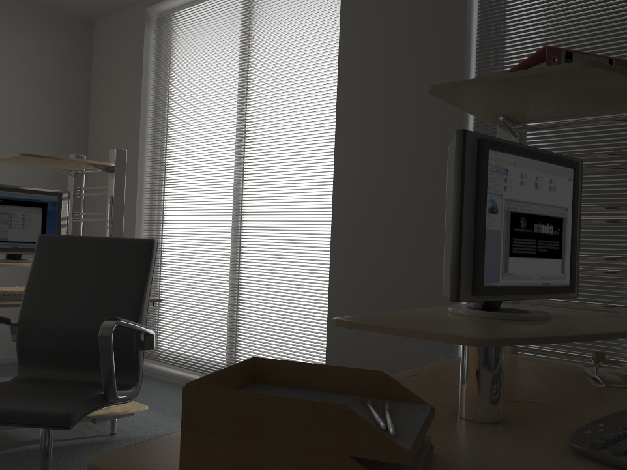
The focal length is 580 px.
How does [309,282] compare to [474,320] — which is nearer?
[474,320]

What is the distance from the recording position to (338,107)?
3393mm

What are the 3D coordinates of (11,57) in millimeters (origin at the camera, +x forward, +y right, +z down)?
(4662, -2443, -1439)

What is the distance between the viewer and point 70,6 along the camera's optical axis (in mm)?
4890

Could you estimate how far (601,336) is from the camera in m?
1.18

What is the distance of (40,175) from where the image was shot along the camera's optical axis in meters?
4.86

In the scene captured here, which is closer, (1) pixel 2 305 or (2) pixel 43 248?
(2) pixel 43 248

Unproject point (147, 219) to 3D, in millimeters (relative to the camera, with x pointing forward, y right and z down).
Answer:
(4747, -1366, -129)

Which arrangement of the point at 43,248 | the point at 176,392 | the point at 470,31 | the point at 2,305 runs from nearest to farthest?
the point at 43,248, the point at 2,305, the point at 470,31, the point at 176,392

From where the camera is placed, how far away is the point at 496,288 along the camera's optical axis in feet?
4.30

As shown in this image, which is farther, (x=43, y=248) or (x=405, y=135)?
(x=405, y=135)

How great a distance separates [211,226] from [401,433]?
353cm

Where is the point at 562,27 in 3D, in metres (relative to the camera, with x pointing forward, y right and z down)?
(2.68, 1.14, -0.96)

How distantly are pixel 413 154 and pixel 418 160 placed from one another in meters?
0.05

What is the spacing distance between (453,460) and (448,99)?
1.03 meters

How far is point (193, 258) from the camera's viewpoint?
4.27 m

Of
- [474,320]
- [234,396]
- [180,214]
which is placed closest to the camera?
[234,396]

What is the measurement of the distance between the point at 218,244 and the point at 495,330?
3333 millimetres

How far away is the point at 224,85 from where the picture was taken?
13.7 feet

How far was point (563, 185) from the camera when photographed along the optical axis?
1.49m

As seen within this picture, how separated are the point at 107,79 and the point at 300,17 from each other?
2153mm

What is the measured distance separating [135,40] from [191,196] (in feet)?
4.91

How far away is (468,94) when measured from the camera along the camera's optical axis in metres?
1.52
